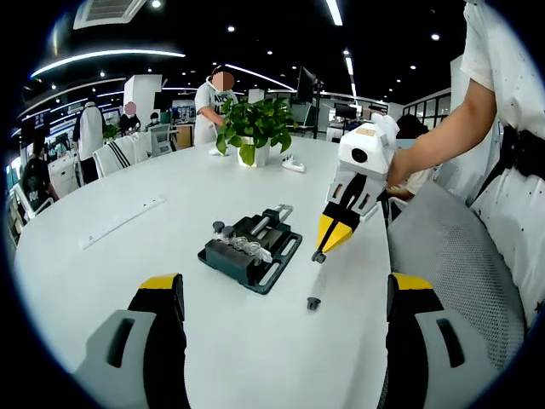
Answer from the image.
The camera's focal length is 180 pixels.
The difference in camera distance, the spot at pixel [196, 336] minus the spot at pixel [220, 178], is -46.5 centimetres.
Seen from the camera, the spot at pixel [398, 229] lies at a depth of 35.0 centimetres.
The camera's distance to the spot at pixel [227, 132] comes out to 65.6 centimetres.
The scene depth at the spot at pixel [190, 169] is 68.8 centimetres.
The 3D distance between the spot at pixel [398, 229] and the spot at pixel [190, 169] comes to 76.5 centimetres.
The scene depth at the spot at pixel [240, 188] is 54.5 centimetres.
